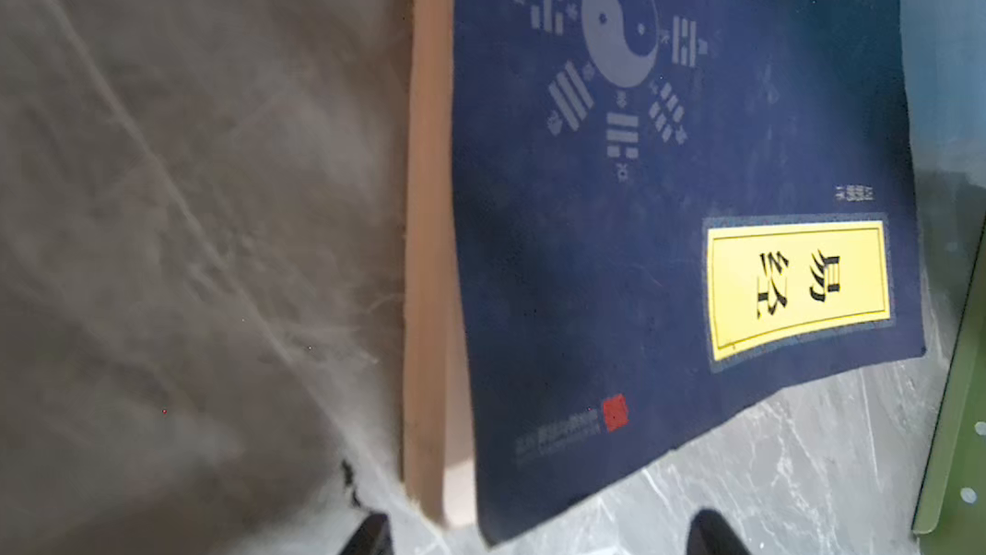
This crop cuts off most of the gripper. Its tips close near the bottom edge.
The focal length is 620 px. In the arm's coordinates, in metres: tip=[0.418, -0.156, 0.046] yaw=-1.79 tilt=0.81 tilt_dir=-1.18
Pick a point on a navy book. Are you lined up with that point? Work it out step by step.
Navy book: at (640, 131)
Going straight down, the gripper lands at: (503, 528)
Gap right in the picture: about 0.046 m
Gap up in the picture: about 0.063 m
Picture right, in the arm's axes = (cos(yaw), sin(yaw)) = (cos(-1.79), sin(-1.79)) = (-0.217, -0.976)
Picture up, in the arm's axes = (-sin(yaw), cos(yaw)) = (0.976, -0.217)
Move = gap right * picture right + gap up * picture up = 0.046 * (-0.217, -0.976) + 0.063 * (0.976, -0.217) = (0.052, -0.059) m
Goal = tip + move = (0.418, -0.156) + (0.052, -0.059) = (0.470, -0.215) m
Length of the move = sqrt(0.052^2 + (-0.059)^2) = 0.079 m
Lined up (within 0.02 m)? 0.079 >= 0.02, so no
